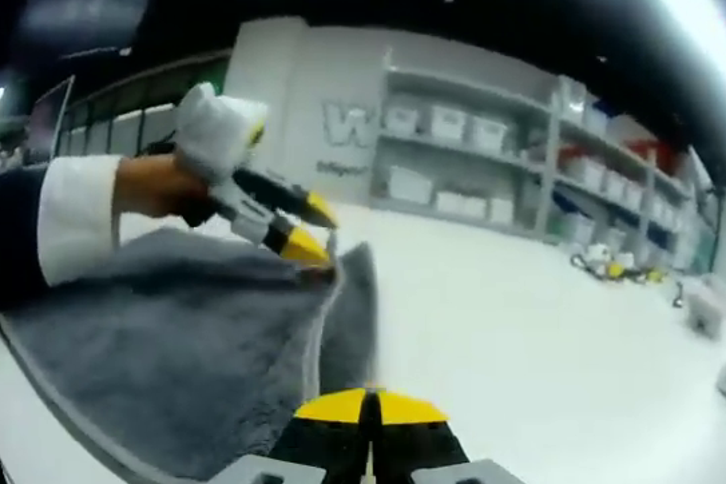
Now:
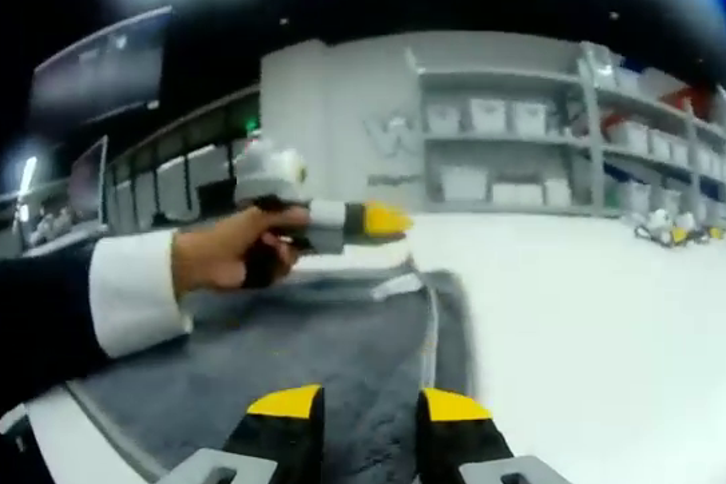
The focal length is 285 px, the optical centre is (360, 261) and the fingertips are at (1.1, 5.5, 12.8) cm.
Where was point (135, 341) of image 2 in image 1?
[70, 267]
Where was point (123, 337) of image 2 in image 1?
[60, 261]
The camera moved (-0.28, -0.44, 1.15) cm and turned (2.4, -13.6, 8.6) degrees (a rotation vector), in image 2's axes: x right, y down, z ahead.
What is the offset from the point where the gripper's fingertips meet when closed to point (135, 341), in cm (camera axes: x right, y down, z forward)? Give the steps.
Same point in image 1: (70, 267)
Lens distortion: too large to triangulate
Estimated depth ≈ 18.5 cm
Right of the camera ≈ -19.8 cm
Down from the camera ≈ 7.1 cm
Offset = (right, down, depth) - fingertips = (-19.8, 7.1, 18.5) - (1.1, 5.5, 12.8) = (-20.9, 1.6, 5.7) cm
Is that point where the fingertips would close? no
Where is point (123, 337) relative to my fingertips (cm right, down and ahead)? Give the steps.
Same point in image 1: (60, 261)
Lens distortion: too large to triangulate
Estimated depth ≈ 17.5 cm
Right of the camera ≈ -20.4 cm
Down from the camera ≈ 6.6 cm
Offset = (right, down, depth) - fingertips = (-20.4, 6.6, 17.5) - (1.1, 5.5, 12.8) = (-21.5, 1.1, 4.7) cm
Is that point where the fingertips would close? no
